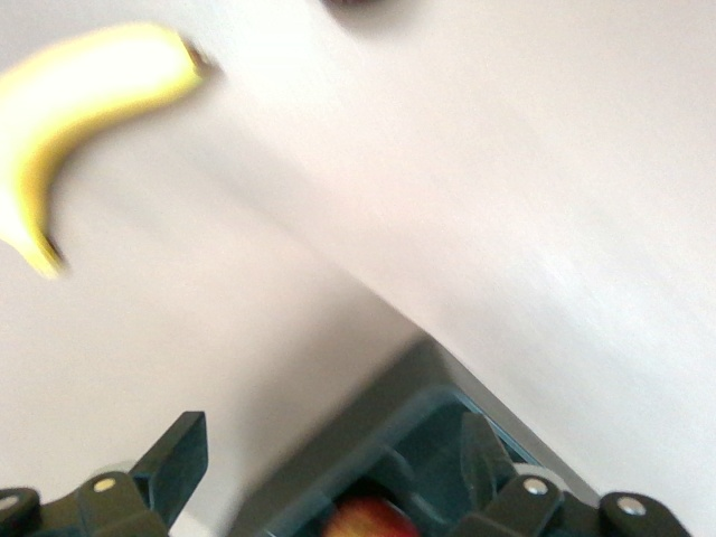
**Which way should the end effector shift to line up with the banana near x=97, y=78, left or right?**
left

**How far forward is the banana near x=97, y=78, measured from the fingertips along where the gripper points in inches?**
4.0 inches forward.

